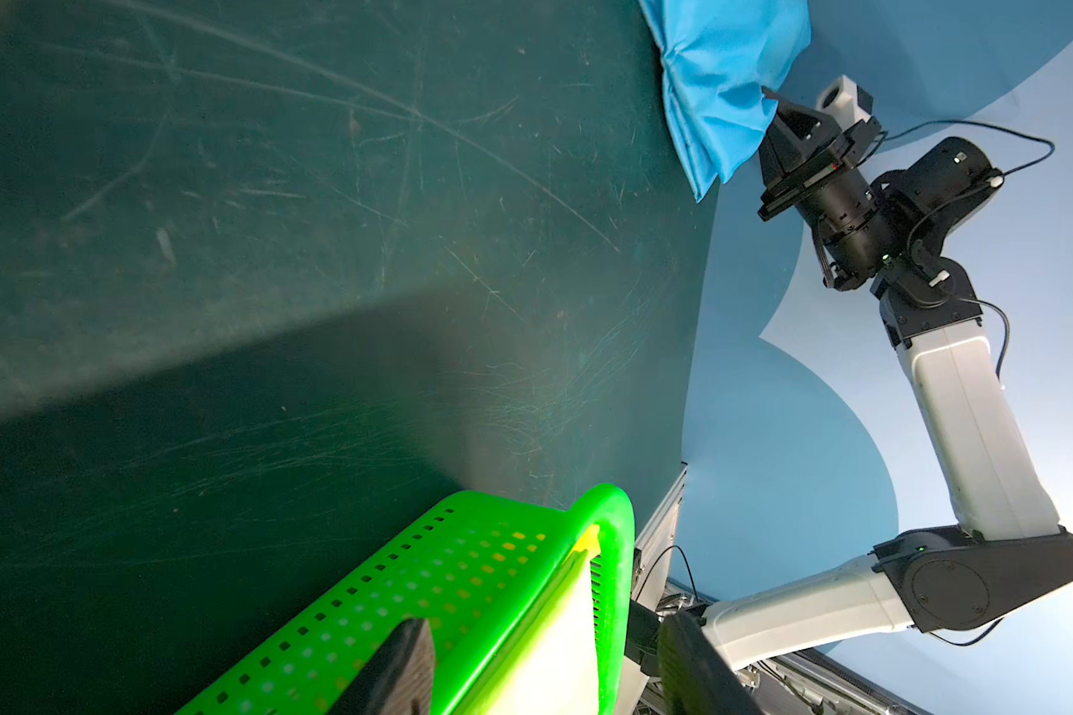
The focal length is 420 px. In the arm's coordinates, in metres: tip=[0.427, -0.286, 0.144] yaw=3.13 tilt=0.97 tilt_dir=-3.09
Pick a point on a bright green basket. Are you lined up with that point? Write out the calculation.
Bright green basket: pixel (467, 566)
Going straight down, the gripper lands at: (280, 426)
Error right in the picture ≈ 0.039 m
Error up in the picture ≈ -0.070 m
Picture right, in the arm's axes = (cos(yaw), sin(yaw)) = (cos(3.13), sin(3.13)) = (-1.000, 0.012)
Picture up, in the arm's axes = (-sin(yaw), cos(yaw)) = (-0.012, -1.000)
Move = error right · picture right + error up · picture up = 0.039 · (-1.000, 0.012) + (-0.070) · (-0.012, -1.000) = (-0.038, 0.070) m
Target = tip + move = (0.427, -0.286) + (-0.038, 0.070) = (0.389, -0.216) m
Length of the move = √((-0.038)² + 0.070²) = 0.080 m
Lined up (within 0.02 m)? 0.080 ≥ 0.02, so no
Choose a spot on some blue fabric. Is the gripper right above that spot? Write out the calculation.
Blue fabric: pixel (727, 22)
Going straight down, the gripper lands at: (280, 426)
Error right in the picture ≈ 0.353 m
Error up in the picture ≈ 0.179 m
Picture right, in the arm's axes = (cos(yaw), sin(yaw)) = (cos(3.13), sin(3.13)) = (-1.000, 0.012)
Picture up, in the arm's axes = (-sin(yaw), cos(yaw)) = (-0.012, -1.000)
Move = error right · picture right + error up · picture up = 0.353 · (-1.000, 0.012) + 0.179 · (-0.012, -1.000) = (-0.355, -0.175) m
Target = tip + move = (0.427, -0.286) + (-0.355, -0.175) = (0.072, -0.461) m
Length of the move = √((-0.355)² + (-0.175)²) = 0.396 m
Lined up (within 0.02 m)? 0.396 ≥ 0.02, so no
